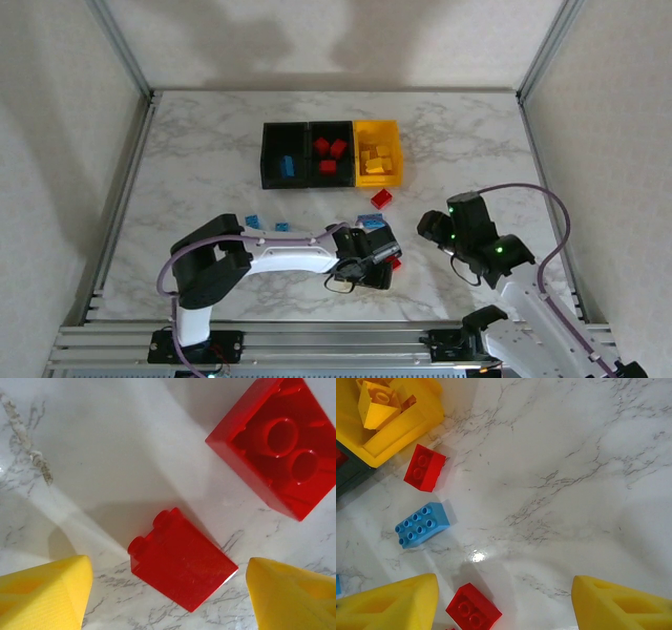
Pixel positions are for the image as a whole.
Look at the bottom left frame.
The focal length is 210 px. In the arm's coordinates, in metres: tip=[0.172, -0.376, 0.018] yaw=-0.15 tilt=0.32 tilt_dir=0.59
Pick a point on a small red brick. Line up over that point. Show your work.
Small red brick: at (181, 564)
Where the gripper would land: (169, 567)
Error right in the picture ≈ 0.003 m
Error up in the picture ≈ 0.007 m
Picture right, in the arm's axes = (cos(yaw), sin(yaw)) = (cos(-0.15), sin(-0.15)) = (0.989, -0.149)
Picture up, in the arm's axes = (-sin(yaw), cos(yaw)) = (0.149, 0.989)
Move = error right × picture right + error up × picture up = 0.003 × (0.989, -0.149) + 0.007 × (0.149, 0.989) = (0.004, 0.006) m
New position = tip + move = (0.172, -0.376) + (0.004, 0.006) = (0.176, -0.370) m
Distance to move = √(0.004² + 0.006²) = 0.007 m
Lined up already (within 0.02 m)? 0.007 < 0.02, so yes
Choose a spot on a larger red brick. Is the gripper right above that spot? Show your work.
Larger red brick: at (278, 441)
Where the gripper would land: (169, 567)
Error right in the picture ≈ 0.037 m
Error up in the picture ≈ 0.056 m
Picture right, in the arm's axes = (cos(yaw), sin(yaw)) = (cos(-0.15), sin(-0.15)) = (0.989, -0.149)
Picture up, in the arm's axes = (-sin(yaw), cos(yaw)) = (0.149, 0.989)
Move = error right × picture right + error up × picture up = 0.037 × (0.989, -0.149) + 0.056 × (0.149, 0.989) = (0.045, 0.050) m
New position = tip + move = (0.172, -0.376) + (0.045, 0.050) = (0.217, -0.326) m
Distance to move = √(0.045² + 0.050²) = 0.067 m
Lined up (within 0.02 m)? 0.067 ≥ 0.02, so no
